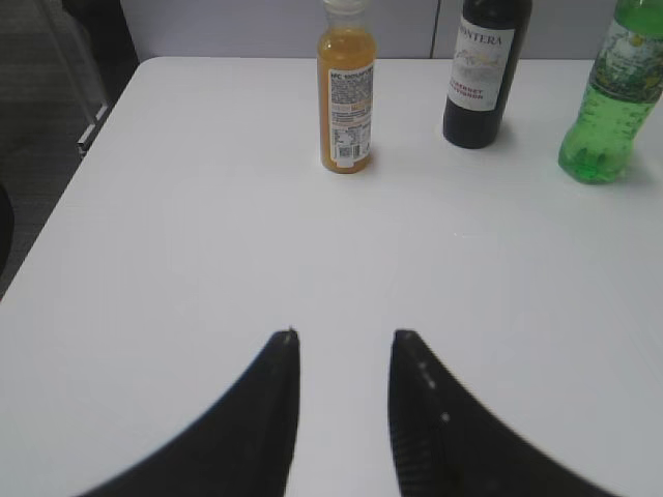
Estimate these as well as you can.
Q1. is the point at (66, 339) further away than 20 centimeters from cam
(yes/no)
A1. yes

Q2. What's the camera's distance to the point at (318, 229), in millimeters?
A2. 456

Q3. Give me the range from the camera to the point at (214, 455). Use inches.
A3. 2.8

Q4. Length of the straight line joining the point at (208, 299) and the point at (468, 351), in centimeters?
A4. 20.4

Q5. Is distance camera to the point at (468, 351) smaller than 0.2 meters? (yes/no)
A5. no

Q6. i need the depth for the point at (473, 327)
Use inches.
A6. 15.1

